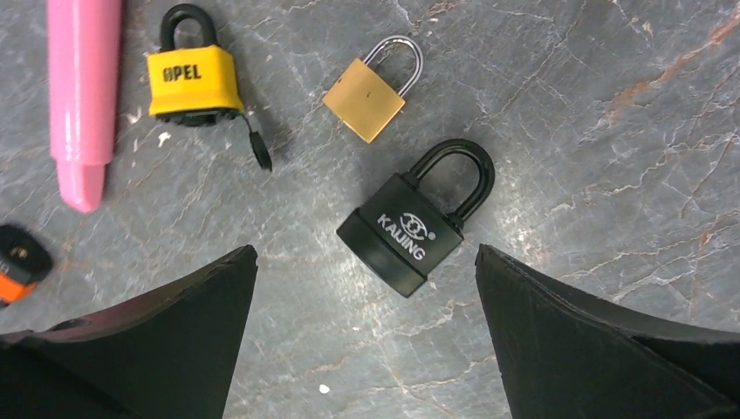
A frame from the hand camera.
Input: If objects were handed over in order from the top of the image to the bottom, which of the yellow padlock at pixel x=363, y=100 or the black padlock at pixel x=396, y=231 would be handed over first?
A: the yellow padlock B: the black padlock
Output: A
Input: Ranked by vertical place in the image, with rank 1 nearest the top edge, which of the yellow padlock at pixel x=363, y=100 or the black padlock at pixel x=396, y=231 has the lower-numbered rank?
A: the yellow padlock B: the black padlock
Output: A
